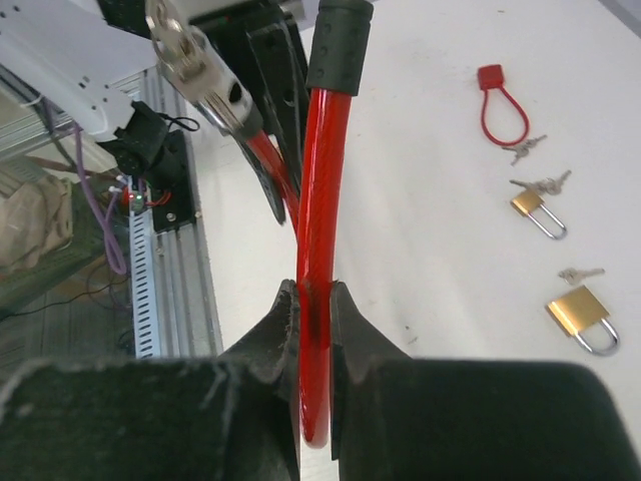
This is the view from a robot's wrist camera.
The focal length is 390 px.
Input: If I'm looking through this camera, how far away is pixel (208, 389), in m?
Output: 0.033 meters
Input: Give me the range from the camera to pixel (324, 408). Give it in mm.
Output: 142 millimeters
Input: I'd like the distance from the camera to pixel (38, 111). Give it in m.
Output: 0.783 meters
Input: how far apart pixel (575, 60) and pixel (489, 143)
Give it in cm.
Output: 19.3 centimeters
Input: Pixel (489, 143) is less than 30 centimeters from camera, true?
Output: no
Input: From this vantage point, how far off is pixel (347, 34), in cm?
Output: 10.9 centimeters
